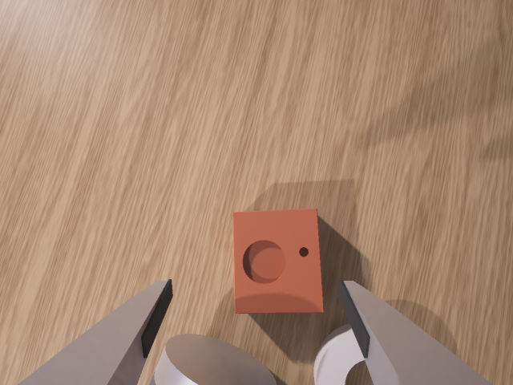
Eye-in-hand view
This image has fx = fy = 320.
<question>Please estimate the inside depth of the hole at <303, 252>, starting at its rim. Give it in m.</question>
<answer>About 0.005 m</answer>
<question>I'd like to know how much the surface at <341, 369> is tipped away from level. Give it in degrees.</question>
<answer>About 0 deg</answer>
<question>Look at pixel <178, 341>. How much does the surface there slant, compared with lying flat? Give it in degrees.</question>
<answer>About 90 deg</answer>
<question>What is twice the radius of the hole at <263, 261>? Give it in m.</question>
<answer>About 0.027 m</answer>
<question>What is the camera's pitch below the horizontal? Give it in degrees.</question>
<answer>About 78 deg</answer>
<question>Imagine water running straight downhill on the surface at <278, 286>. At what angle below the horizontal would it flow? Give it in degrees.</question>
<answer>About 1 deg</answer>
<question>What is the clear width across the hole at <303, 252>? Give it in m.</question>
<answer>About 0.006 m</answer>
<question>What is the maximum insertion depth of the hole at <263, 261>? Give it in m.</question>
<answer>About 0.004 m</answer>
